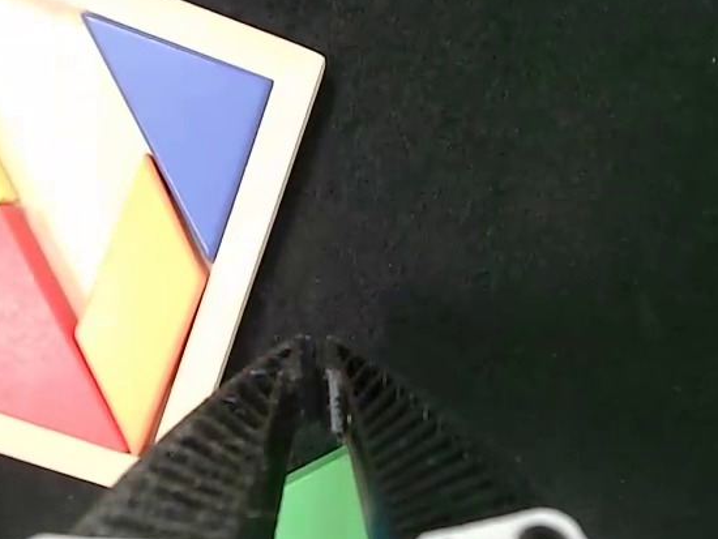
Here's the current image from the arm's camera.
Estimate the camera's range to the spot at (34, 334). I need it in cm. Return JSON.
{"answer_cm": 14.9}
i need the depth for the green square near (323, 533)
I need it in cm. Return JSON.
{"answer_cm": 15.5}
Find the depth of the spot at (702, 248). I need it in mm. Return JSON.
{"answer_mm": 166}
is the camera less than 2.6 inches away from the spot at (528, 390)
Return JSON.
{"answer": false}
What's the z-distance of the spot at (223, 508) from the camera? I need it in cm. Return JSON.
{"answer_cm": 8.5}
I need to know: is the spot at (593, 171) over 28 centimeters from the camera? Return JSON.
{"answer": false}
